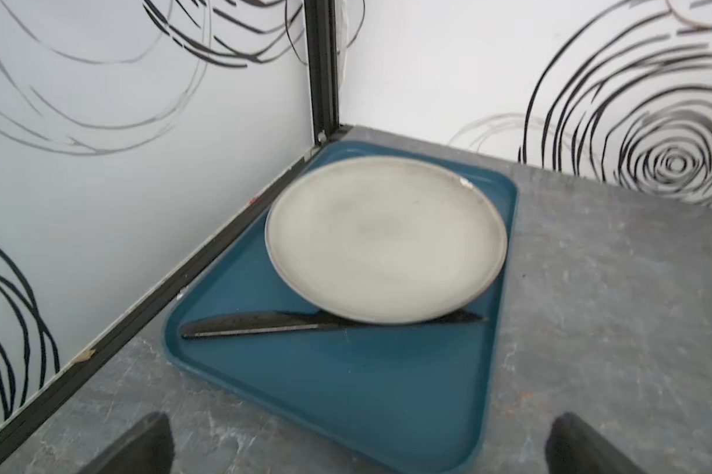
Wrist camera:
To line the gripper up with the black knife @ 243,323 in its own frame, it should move 3.3 inches to the left and 4.3 inches down.
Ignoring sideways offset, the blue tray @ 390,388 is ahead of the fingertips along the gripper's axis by 4.4 inches.
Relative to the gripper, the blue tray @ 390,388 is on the right.
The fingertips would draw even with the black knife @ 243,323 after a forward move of 6.0 inches.
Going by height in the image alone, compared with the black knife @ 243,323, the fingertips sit lower.
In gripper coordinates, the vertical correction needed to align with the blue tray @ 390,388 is 4.8 inches down.
